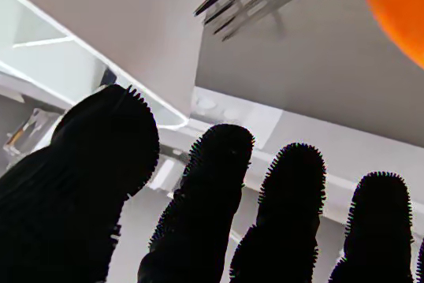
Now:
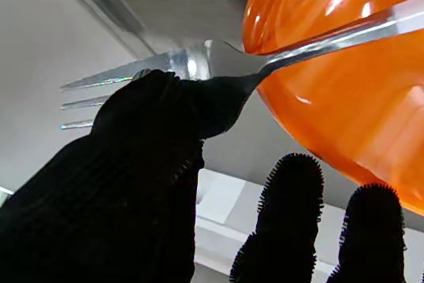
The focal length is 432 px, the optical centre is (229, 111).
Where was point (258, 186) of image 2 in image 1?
[295, 115]
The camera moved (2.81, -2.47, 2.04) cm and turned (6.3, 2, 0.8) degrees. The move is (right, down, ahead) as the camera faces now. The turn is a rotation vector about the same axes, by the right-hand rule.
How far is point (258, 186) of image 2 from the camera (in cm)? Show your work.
Same point in image 1: (295, 115)
Lens distortion: small
With the camera's turn undone = (295, 115) rotated by (-6.3, -2, -0.8) degrees = (280, 162)
Parallax in y = 162 − 186 = -24 px
Pixels from centre = 162 − 111 = 51 px
Depth = (focal length × move down − pixels from centre × move ahead) / parallax = (432 × (-2.47) − 51 × 2.04) / (-24) = (-1067.04 − 104.04) / (-24) = -1171.08 / (-24) = 48.8 cm
